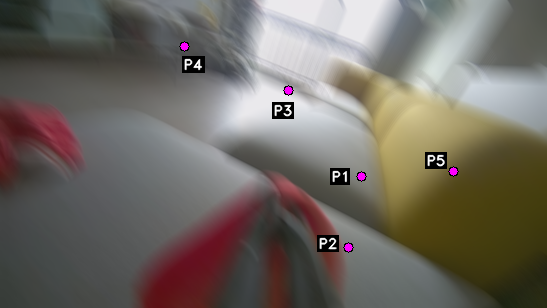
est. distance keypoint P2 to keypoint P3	11ft
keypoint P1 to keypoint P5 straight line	1ft
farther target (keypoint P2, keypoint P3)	Keypoint P3
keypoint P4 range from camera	9ft
